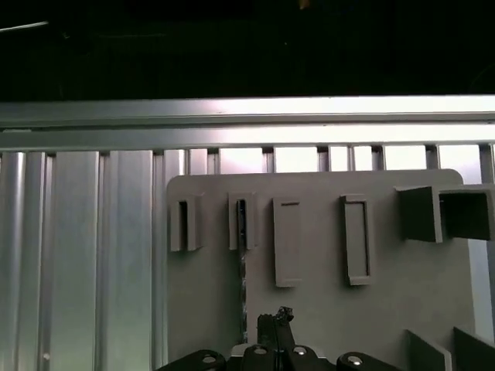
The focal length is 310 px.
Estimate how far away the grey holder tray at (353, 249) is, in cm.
21.4
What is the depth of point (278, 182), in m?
0.21
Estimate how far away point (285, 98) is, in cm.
21.6
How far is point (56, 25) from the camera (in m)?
1.00
